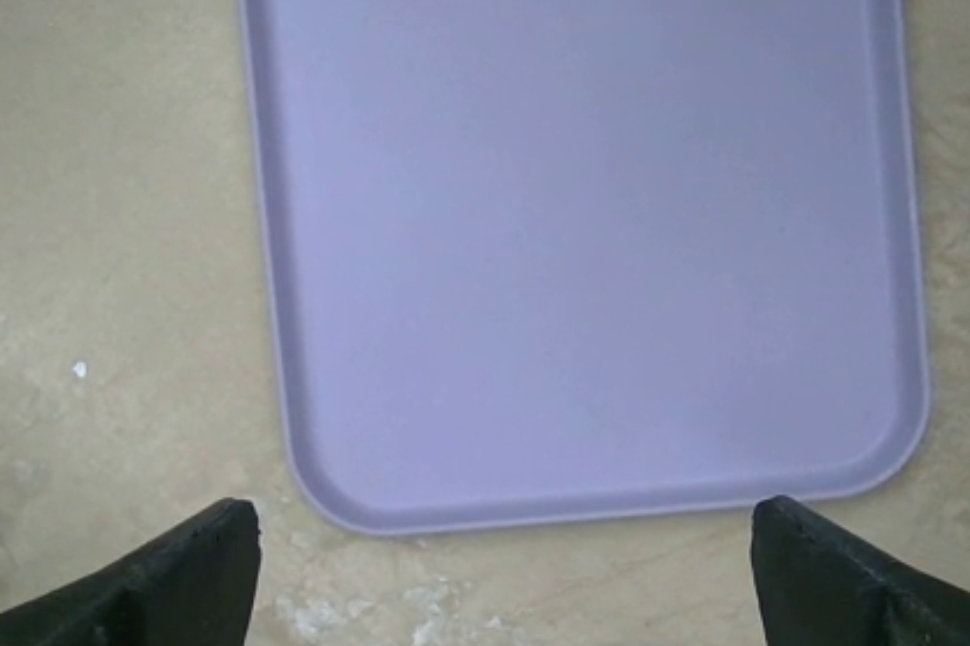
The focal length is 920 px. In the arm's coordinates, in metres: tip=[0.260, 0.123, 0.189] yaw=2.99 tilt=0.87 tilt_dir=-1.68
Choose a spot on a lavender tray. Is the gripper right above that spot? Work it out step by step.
Lavender tray: at (580, 91)
Where the gripper would land: (536, 446)
Error right in the picture ≈ 0.016 m
Error up in the picture ≈ 0.124 m
Picture right, in the arm's axes = (cos(yaw), sin(yaw)) = (cos(2.99), sin(2.99)) = (-0.989, 0.151)
Picture up, in the arm's axes = (-sin(yaw), cos(yaw)) = (-0.151, -0.989)
Move = error right × picture right + error up × picture up = 0.016 × (-0.989, 0.151) + 0.124 × (-0.151, -0.989) = (-0.035, -0.120) m
Target = tip + move = (0.260, 0.123) + (-0.035, -0.120) = (0.225, 0.003) m
Length of the move = √((-0.035)² + (-0.120)²) = 0.125 m
Lined up (within 0.02 m)? 0.125 ≥ 0.02, so no
